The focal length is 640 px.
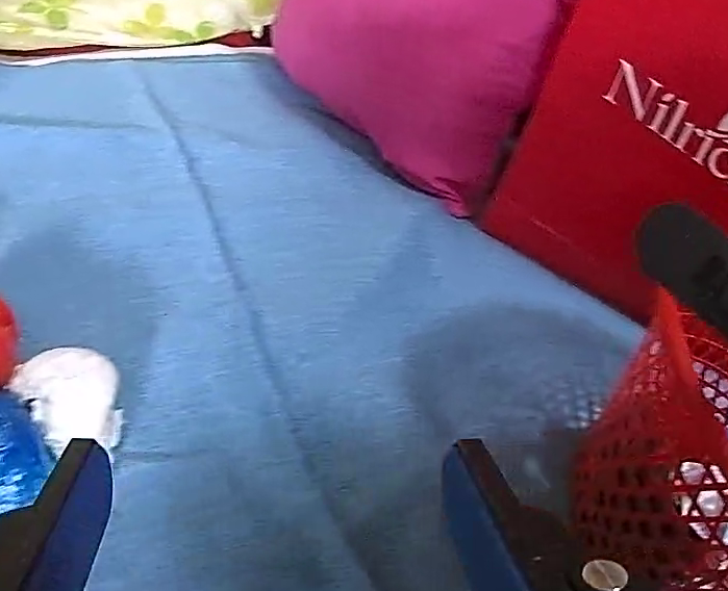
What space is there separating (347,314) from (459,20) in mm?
270

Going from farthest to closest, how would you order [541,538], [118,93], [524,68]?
[118,93]
[524,68]
[541,538]

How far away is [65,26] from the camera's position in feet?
2.275

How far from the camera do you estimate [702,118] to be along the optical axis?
373 millimetres

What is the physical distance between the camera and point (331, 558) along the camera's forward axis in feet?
0.935

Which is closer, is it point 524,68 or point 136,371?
point 136,371

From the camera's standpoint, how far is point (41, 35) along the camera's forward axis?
0.647 meters

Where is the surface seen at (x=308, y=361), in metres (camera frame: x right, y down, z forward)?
(-0.032, 0.039, 0.375)

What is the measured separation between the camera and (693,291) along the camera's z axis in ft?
0.411

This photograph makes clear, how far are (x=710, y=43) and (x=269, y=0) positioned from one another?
67.6 centimetres

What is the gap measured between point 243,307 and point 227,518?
0.478 ft

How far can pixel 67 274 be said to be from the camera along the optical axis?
1.236ft

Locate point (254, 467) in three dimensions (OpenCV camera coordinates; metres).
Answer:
(-0.053, 0.087, 0.311)

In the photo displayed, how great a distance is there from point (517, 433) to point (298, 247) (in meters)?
0.198

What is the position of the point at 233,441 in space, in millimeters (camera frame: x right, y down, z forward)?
(-66, 76, 320)

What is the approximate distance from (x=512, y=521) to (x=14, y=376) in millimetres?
260

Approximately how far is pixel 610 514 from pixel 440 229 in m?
0.291

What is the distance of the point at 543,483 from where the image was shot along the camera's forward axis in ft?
1.153

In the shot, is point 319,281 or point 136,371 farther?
point 319,281

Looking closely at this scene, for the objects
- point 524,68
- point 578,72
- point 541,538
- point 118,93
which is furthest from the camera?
point 118,93

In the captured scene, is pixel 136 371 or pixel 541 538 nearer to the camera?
pixel 541 538

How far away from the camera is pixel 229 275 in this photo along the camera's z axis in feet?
1.353

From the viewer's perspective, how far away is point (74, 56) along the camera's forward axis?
0.676 m
